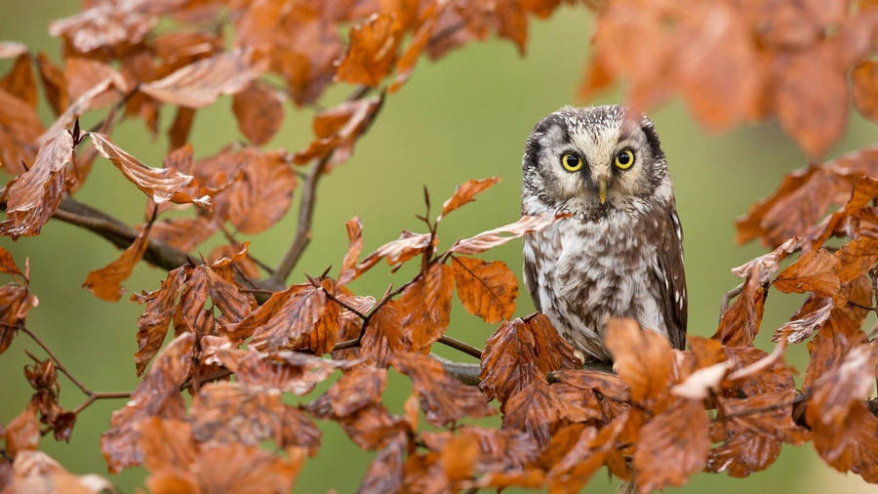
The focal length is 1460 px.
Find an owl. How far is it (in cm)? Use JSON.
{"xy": [603, 226], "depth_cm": 112.2}
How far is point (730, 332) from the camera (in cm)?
83.0
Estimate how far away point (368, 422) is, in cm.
74.0
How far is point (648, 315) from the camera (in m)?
1.14
